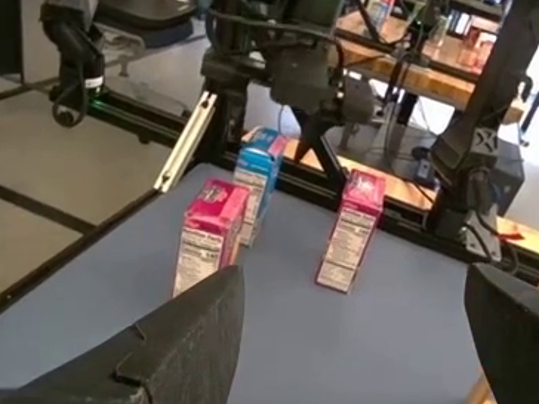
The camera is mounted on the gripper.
Along the tool axis, the blue box at (262, 150) sits beyond the tool tip by 416 mm.
Compared with the fingertips, the blue box at (262, 150) sits off to the side by 75 mm left.
The approach-axis offset between the TCP and the pink box at (362, 199) is 372 mm.
